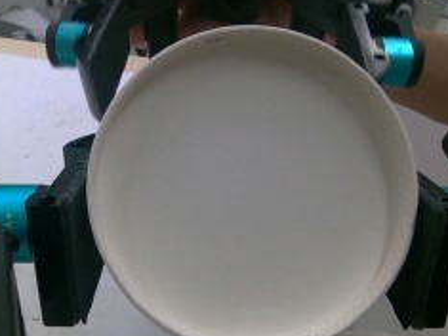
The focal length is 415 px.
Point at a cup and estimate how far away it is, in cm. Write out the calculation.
Pixel: (250, 187)
Endpoints: (130, 297), (373, 85)
Span in pixels = √((373 - 130)² + (297 - 85)²) = 322 px
True span ≈ 5.1 cm
Depth = focal length × true span / span in pixels = 415 × 5.1 / 322 = 6.6 cm
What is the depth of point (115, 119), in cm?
6.8
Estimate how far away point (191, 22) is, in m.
0.182
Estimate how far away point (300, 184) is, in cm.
7.0
